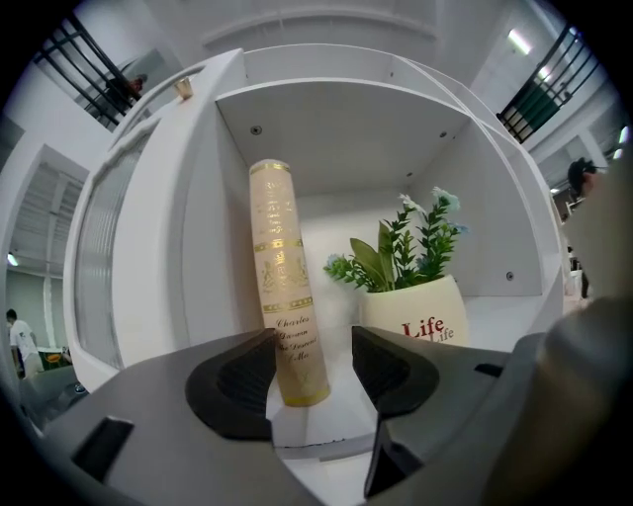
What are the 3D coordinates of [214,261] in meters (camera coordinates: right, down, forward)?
(-0.082, 0.005, 0.105)

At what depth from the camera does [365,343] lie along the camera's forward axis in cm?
7.5

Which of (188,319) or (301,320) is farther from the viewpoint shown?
(301,320)

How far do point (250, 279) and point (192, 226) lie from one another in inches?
4.01

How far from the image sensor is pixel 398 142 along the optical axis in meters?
0.207

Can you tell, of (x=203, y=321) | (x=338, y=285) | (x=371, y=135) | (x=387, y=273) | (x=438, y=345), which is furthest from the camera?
(x=338, y=285)

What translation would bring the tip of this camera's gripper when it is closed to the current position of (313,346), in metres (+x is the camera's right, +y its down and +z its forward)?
(-0.011, 0.017, -0.006)

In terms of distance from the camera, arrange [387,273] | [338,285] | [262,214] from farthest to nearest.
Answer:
1. [338,285]
2. [387,273]
3. [262,214]

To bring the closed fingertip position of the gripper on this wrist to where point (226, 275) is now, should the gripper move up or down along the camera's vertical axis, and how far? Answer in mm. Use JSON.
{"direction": "up", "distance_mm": 35}

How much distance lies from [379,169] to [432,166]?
132 mm

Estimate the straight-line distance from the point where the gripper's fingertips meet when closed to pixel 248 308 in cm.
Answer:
9.1

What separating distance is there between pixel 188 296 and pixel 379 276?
0.589 feet

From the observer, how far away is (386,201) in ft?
1.133

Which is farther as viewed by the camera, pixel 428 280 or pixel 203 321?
pixel 428 280

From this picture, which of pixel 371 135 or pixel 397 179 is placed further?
pixel 397 179

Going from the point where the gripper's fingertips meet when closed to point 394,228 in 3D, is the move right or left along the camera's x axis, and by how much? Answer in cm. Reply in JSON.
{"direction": "right", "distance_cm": 8.1}

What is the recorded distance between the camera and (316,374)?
3.90 inches

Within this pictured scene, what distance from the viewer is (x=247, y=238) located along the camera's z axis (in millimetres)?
185

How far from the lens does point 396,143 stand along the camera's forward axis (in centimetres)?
20.9

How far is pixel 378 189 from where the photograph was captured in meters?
0.349

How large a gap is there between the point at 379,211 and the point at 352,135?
0.194 meters

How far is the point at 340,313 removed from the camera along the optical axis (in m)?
0.300

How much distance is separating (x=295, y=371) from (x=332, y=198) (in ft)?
1.102

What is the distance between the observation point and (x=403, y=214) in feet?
0.498

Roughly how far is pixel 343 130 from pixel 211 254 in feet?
0.764

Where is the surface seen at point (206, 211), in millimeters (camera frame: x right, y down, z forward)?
(-89, -34, 101)

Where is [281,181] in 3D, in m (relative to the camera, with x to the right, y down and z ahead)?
(-0.030, -0.062, 0.118)
